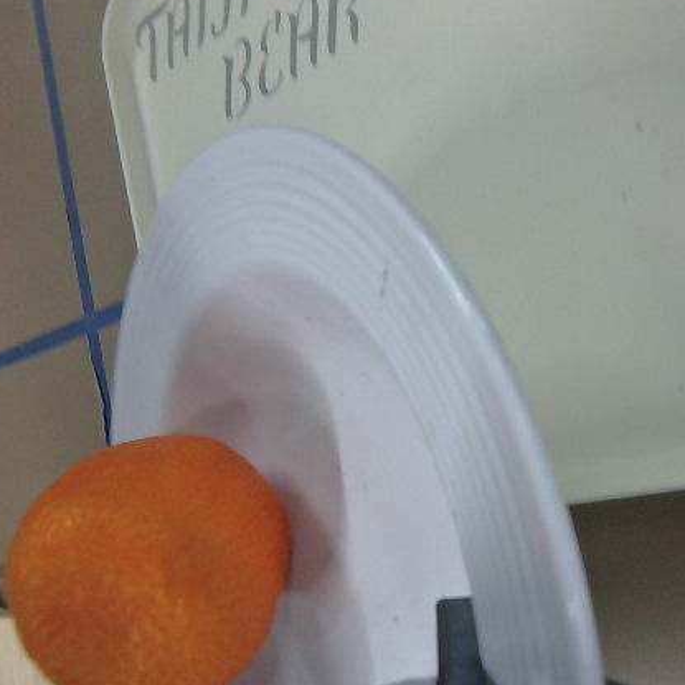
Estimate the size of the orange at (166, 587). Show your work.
True size ~ 6.4 cm
Edge pixels: (58, 480), (245, 666)
Apparent size = sqrt((245 - 58)**2 + (666 - 480)**2) = 264 px
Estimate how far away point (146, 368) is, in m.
0.229
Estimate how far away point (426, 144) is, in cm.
27.9
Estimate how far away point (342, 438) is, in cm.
18.4
